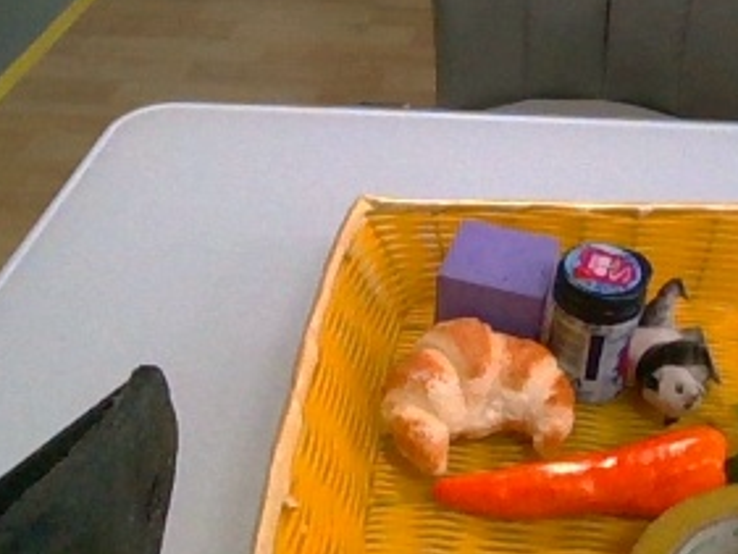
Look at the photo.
1. Which is at less depth: the spot at (589,271) or the spot at (586,153)?
the spot at (589,271)
2. How much distance separates the camera from the spot at (403,192)? In inches, please.
30.4 inches
3. how far between the spot at (589,382) and the spot at (589,271)
In inches, please.
2.5 inches
4. Now determine: the spot at (589,382) or the spot at (324,127), which is farther from the camera?
the spot at (324,127)
5. Depth of the spot at (445,51) from the viewer? In inches, please.
53.0 inches
